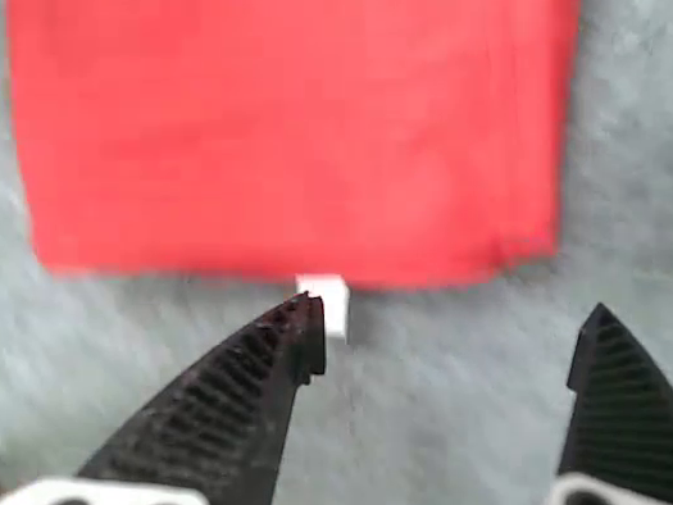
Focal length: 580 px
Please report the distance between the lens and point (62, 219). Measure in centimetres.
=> The camera is 20.5 centimetres from point (62, 219).
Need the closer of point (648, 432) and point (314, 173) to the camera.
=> Point (648, 432).
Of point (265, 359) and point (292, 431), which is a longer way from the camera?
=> It's point (292, 431).
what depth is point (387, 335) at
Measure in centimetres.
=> That's 20.4 centimetres.
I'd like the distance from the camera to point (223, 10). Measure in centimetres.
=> It's 18.3 centimetres away.
